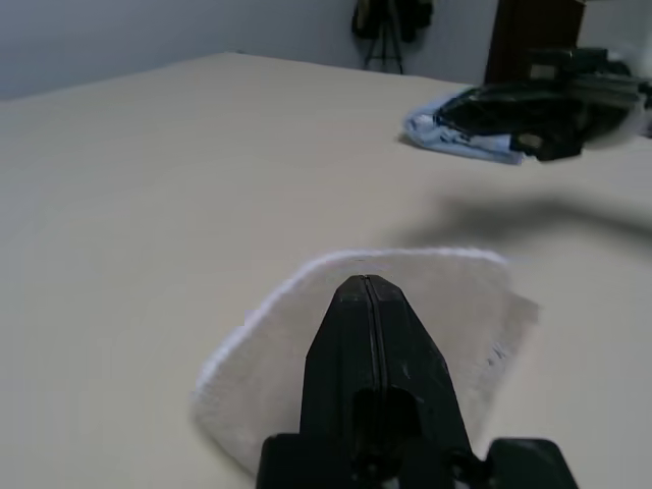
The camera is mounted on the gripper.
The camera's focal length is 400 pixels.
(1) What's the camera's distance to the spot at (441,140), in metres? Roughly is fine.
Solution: 0.48
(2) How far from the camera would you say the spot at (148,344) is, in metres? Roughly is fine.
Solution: 0.26
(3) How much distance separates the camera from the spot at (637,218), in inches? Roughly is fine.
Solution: 14
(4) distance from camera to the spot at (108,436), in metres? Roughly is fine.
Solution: 0.21
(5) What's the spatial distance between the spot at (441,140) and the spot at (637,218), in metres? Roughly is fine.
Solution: 0.21
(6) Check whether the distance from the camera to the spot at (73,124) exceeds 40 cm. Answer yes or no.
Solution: Yes
